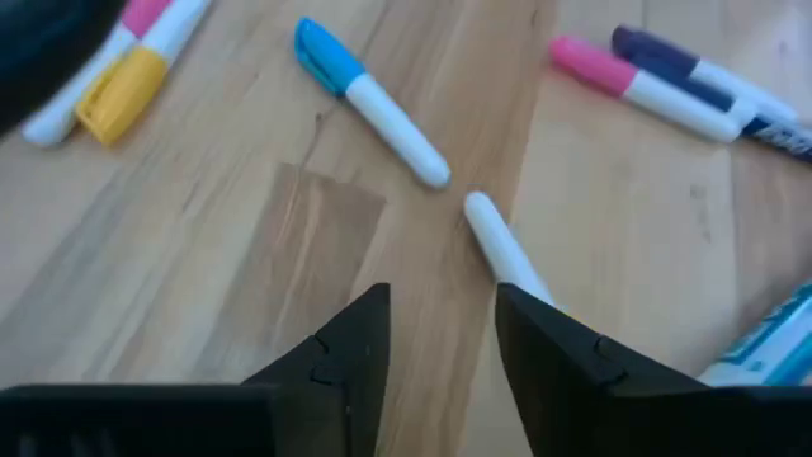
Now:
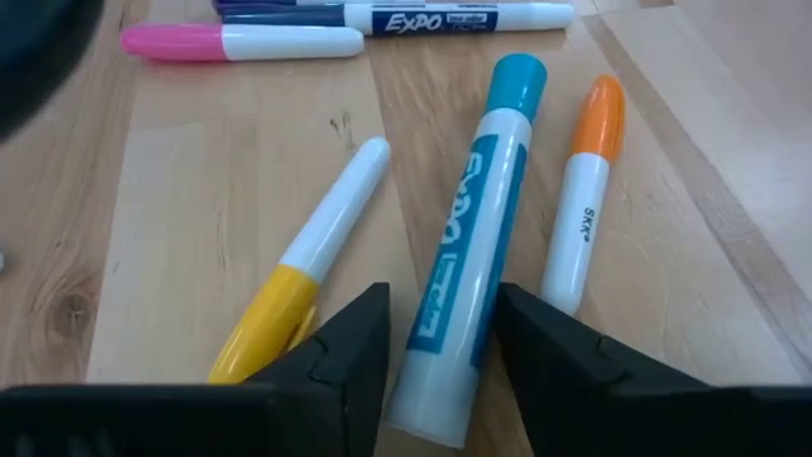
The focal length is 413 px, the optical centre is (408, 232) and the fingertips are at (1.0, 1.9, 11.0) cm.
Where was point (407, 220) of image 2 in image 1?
[738, 309]
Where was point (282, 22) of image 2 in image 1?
[683, 88]
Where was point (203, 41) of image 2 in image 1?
[618, 72]
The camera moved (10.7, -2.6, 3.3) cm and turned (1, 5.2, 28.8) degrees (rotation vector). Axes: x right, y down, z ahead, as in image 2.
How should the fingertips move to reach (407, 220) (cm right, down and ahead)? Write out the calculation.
In image 1: (738, 309)
Lens distortion: small
With the camera's turn undone = (738, 309) rotated by (-1, -5.2, -28.8) degrees = (680, 162)
Shift in x = 680 - 407 = 273 px
Pixels from centre = 680 - 408 = 272 px
Depth = (focal length * move right - pixels from centre * move ahead) / shift = (413 * 10.7 - 272 * 3.3) / 273 = (4419.1 - 897.6) / 273 = 3521.5 / 273 = 12.9 cm
Right of the camera = (x - centre x) * depth / focal length = (407 - 408) * 12.9 / 413 = 0.0 cm
Down from the camera = (y - centre y) * depth / focal length = (220 - 232) * 12.9 / 413 = -0.4 cm
From the fingertips = (right, down, depth) - fingertips = (0.0, -0.4, 12.9) - (1.0, 1.9, 11.0) = (-1.0, -2.3, 1.9) cm
Between the fingers? no
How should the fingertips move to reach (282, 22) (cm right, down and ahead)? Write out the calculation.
In image 1: (683, 88)
Lens distortion: small
With the camera's turn undone = (683, 88) rotated by (-1, -5.2, -28.8) degrees = (537, 2)
Shift in x = 537 - 282 = 255 px
Pixels from centre = 537 - 408 = 129 px
Depth = (focal length * move right - pixels from centre * move ahead) / shift = (413 * 10.7 - 129 * 3.3) / 255 = (4419.1 - 425.7) / 255 = 3993.4 / 255 = 15.7 cm
Right of the camera = (x - centre x) * depth / focal length = (282 - 408) * 15.7 / 413 = -4.8 cm
Down from the camera = (y - centre y) * depth / focal length = (22 - 232) * 15.7 / 413 = -8.0 cm
From the fingertips = (right, down, depth) - fingertips = (-4.8, -8.0, 15.7) - (1.0, 1.9, 11.0) = (-5.8, -9.9, 4.7) cm
Between the fingers? no
